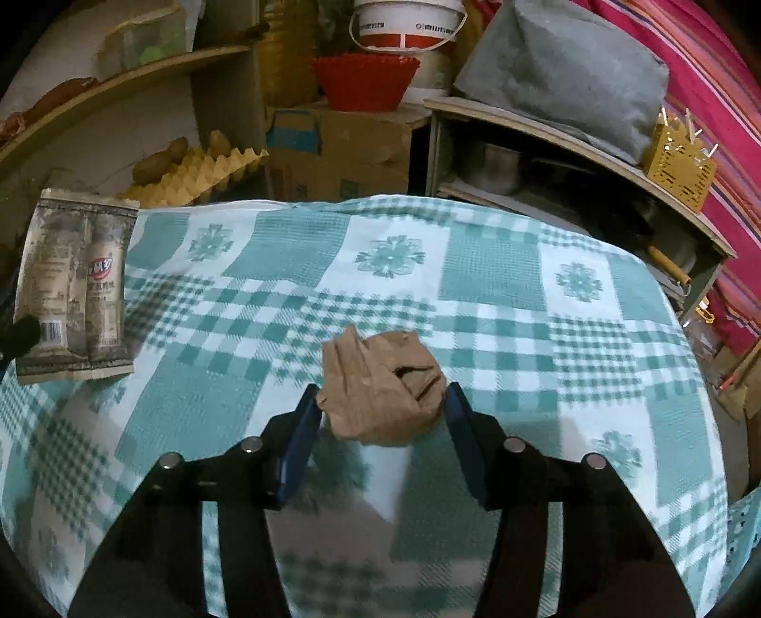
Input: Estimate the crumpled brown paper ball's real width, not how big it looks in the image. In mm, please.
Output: 48 millimeters
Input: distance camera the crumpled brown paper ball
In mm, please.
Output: 101 millimeters
